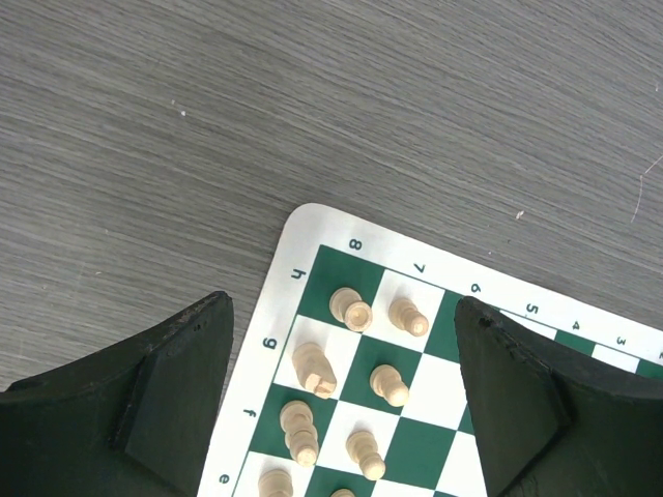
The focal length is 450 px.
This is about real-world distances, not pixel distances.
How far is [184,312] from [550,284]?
0.21 meters

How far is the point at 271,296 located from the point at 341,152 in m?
0.08

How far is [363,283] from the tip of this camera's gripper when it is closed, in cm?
8.5

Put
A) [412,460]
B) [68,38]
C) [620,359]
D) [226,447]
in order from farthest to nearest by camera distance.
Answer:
[620,359]
[412,460]
[226,447]
[68,38]

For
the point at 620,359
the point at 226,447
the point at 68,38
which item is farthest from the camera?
the point at 620,359

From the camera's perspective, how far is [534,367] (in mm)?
84

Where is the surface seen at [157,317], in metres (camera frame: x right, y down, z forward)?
(-0.082, 0.033, 0.214)

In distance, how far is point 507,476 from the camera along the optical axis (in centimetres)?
9.8

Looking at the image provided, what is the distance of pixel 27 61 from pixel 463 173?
0.21 m

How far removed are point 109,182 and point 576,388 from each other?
7.92 inches

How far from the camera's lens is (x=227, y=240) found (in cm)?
21.8

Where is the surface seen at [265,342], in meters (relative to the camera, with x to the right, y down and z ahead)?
(-0.033, 0.047, 0.225)

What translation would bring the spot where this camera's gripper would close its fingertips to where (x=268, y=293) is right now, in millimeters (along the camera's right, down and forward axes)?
(-35, 4, 74)

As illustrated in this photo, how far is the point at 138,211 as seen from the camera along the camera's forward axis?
0.683 ft

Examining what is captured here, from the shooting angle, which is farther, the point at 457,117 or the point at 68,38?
the point at 457,117

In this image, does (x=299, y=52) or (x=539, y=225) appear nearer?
(x=299, y=52)

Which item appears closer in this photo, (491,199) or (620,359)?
(491,199)

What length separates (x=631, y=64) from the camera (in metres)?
0.26

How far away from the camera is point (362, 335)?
23.5 centimetres

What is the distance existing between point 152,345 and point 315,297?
0.437ft

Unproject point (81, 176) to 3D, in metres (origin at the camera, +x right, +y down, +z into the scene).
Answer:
(-0.111, -0.032, 0.202)

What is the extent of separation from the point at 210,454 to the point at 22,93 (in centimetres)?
18.5

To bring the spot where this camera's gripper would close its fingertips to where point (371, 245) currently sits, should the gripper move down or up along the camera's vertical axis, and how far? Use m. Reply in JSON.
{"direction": "up", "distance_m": 0.020}

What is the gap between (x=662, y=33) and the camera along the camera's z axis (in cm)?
25.9

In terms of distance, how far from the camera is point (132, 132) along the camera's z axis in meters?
0.20

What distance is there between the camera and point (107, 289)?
20.8 cm

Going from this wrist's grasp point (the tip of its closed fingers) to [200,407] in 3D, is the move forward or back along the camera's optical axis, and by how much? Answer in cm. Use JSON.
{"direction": "back", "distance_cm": 3.0}
